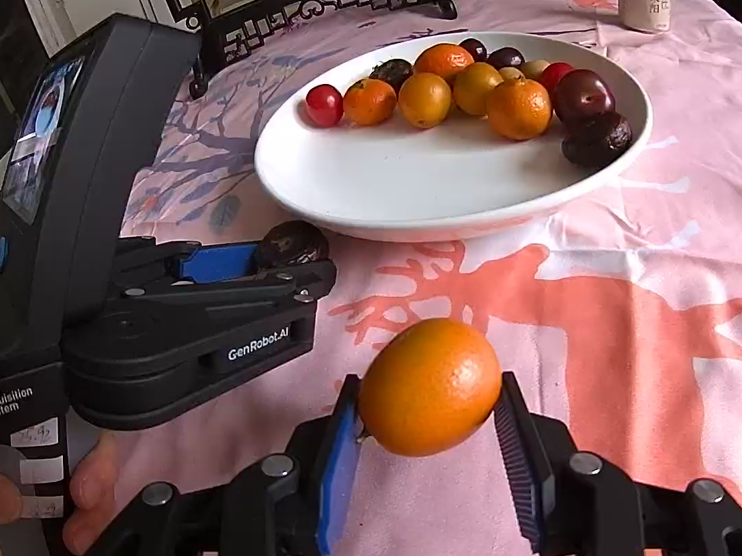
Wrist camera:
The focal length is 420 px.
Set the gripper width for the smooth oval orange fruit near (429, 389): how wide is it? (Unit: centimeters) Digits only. 4
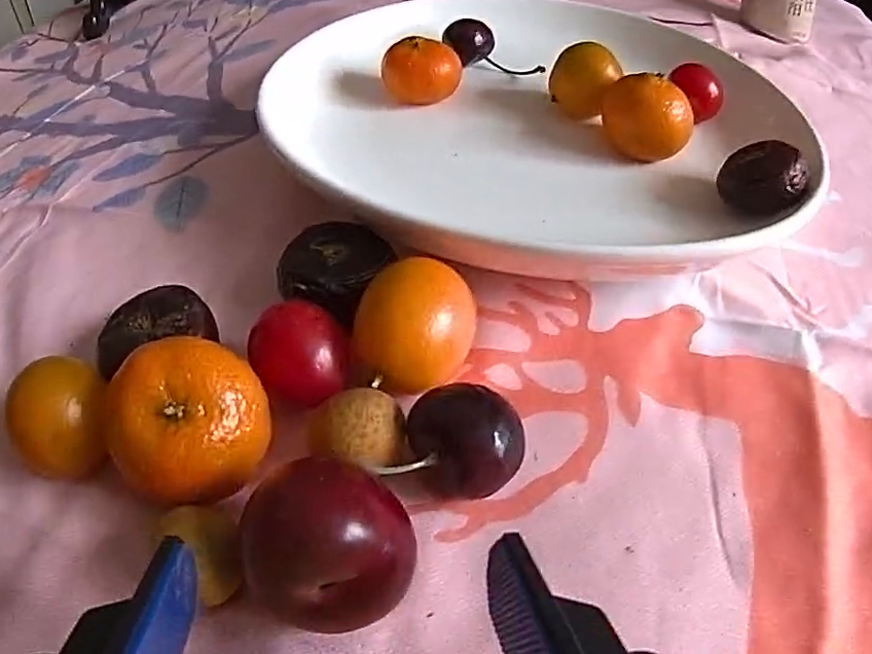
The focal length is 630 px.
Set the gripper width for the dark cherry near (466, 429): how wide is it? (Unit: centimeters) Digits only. 3
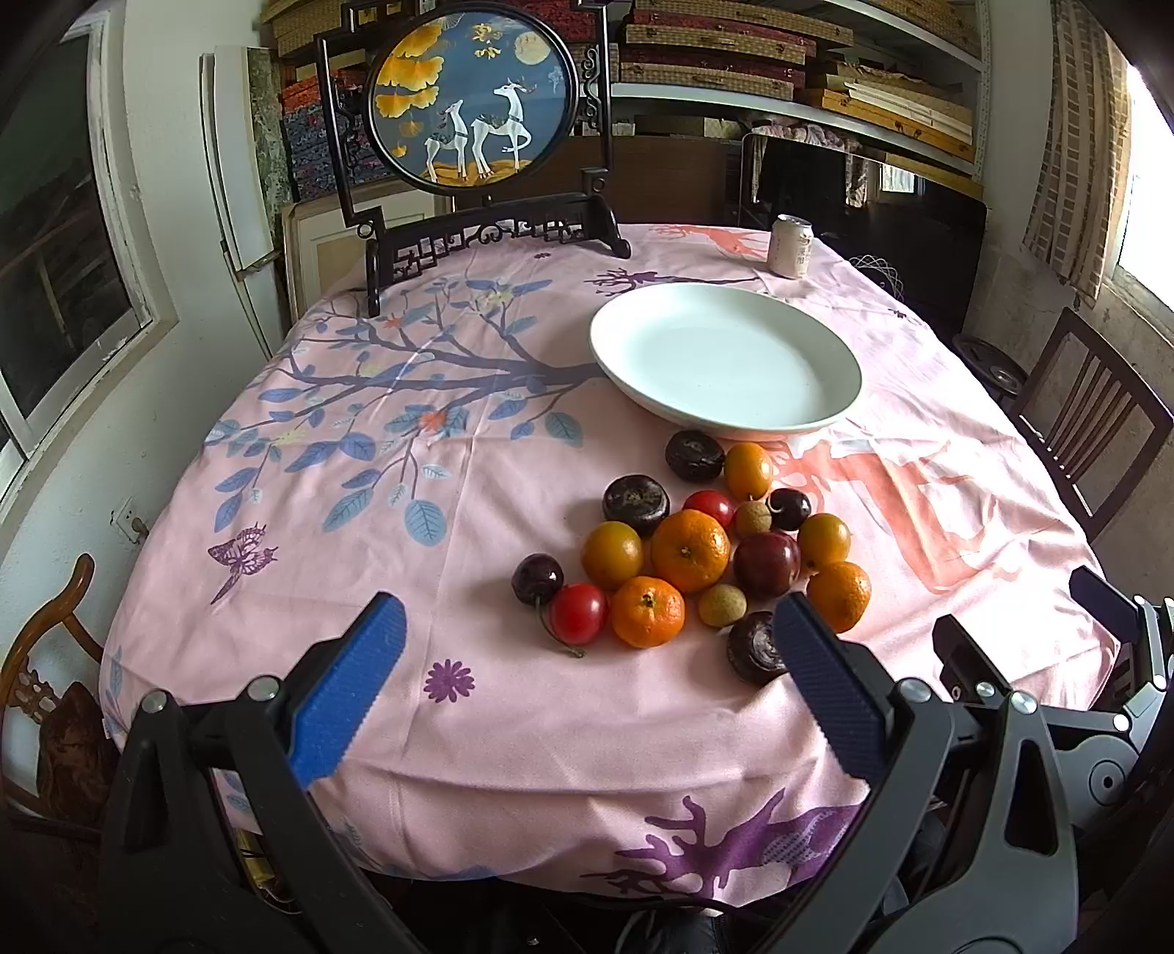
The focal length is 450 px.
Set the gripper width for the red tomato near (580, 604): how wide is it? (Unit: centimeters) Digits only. 3
